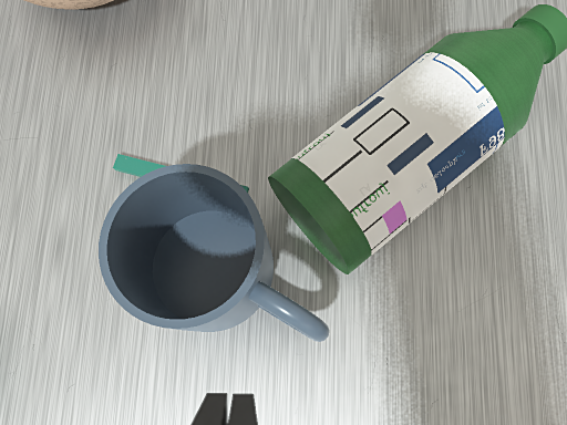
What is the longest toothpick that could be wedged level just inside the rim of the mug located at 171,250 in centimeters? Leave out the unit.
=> 7
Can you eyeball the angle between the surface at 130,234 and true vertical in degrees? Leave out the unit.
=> 1
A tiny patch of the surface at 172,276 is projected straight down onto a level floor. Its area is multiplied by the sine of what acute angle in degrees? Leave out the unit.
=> 90
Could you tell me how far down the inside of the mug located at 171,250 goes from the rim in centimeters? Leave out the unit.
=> 7
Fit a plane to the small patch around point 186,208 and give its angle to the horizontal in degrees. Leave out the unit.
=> 88
